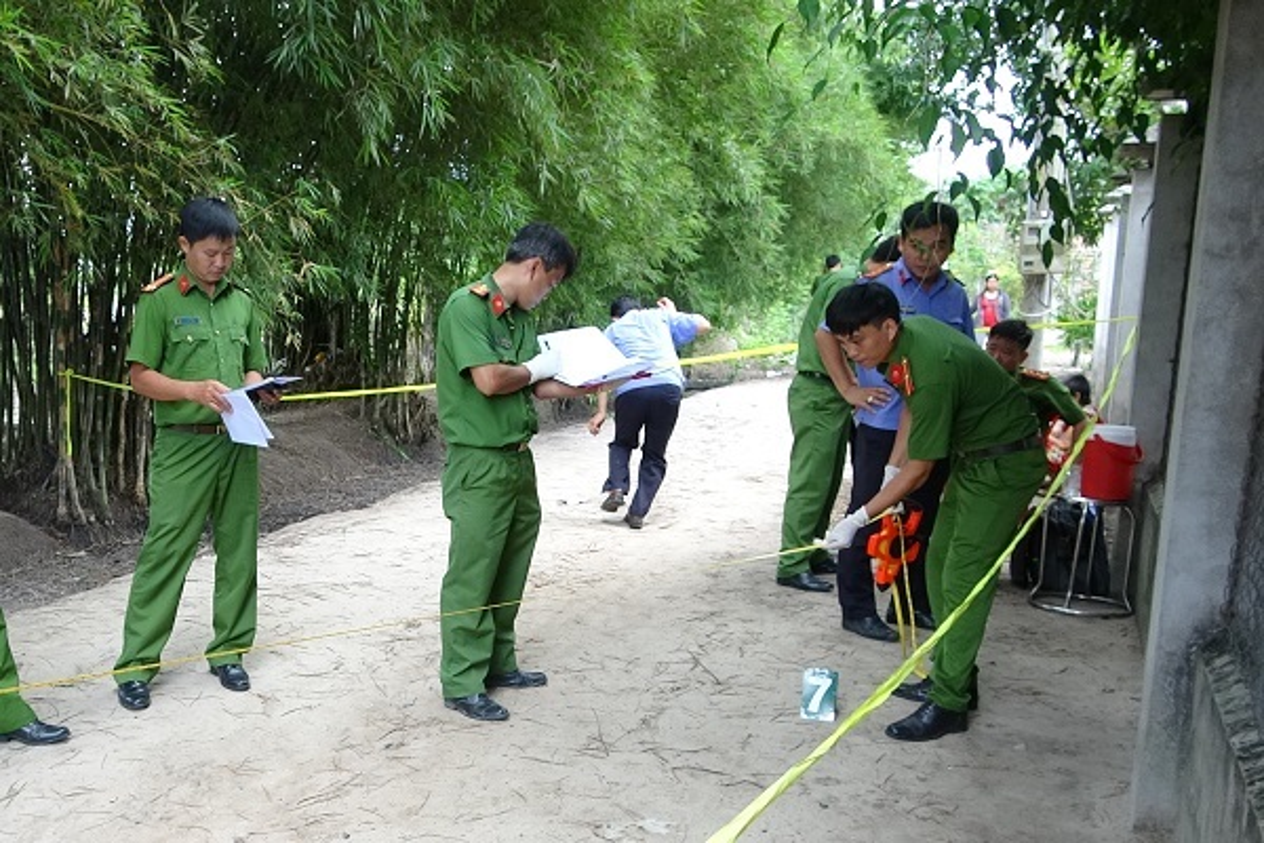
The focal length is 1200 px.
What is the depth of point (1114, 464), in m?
5.10
